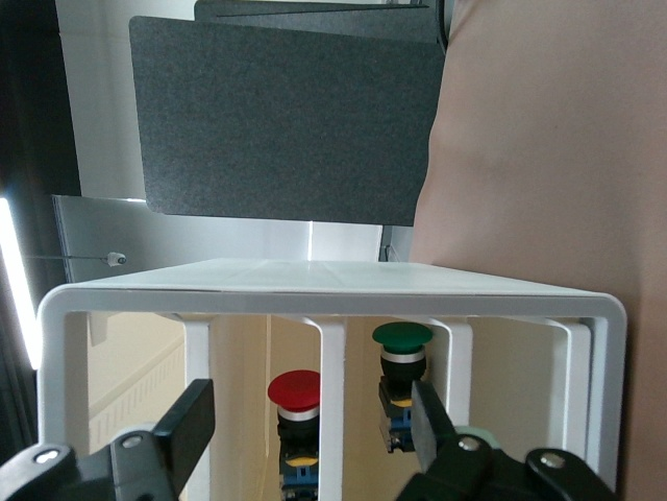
In the plane perpendicular to the gripper's axis, the tool must move to align with the green-capped button at pixel (401, 338) by 5 cm to the right and 0 cm up.
Compared with the jaws, the red-capped button at pixel (295, 388) is off to the left.
Moving straight along its axis, the tool tip reaches the level of the green-capped button at pixel (401, 338) after 9 cm.
